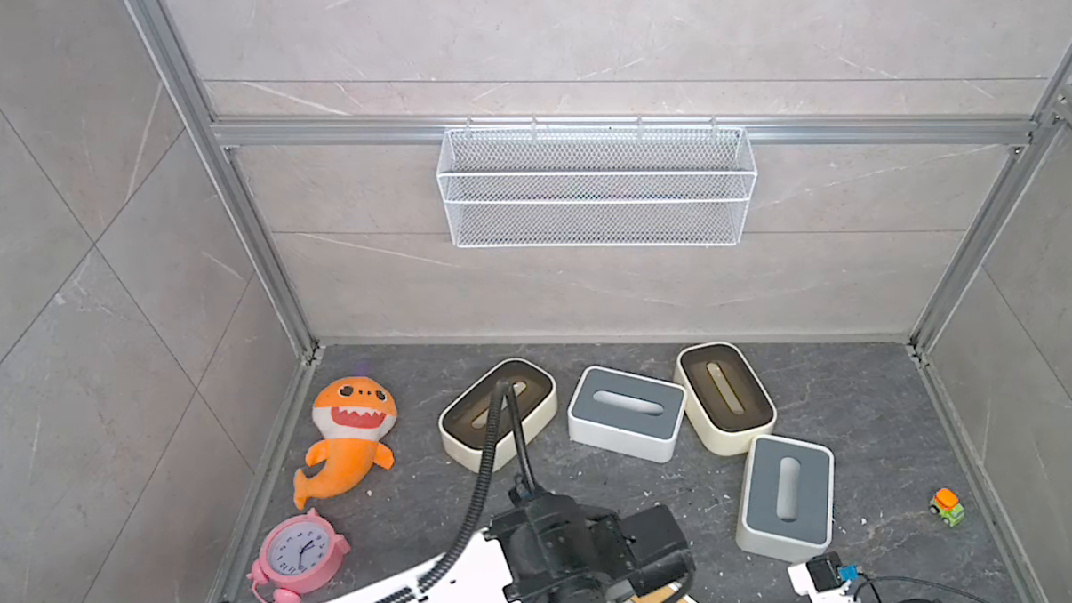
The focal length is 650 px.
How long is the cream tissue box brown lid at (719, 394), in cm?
21.7
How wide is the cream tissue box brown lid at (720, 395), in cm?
14.6
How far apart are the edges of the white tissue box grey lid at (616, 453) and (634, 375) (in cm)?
14.2
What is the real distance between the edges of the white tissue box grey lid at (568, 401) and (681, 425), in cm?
18.9
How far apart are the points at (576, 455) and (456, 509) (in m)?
0.210
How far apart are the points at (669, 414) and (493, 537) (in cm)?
63.4
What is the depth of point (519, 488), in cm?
61.2
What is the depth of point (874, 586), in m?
0.646
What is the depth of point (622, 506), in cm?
100.6
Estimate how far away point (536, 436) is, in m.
1.078
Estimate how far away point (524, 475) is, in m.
0.608
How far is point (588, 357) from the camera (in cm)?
121.2
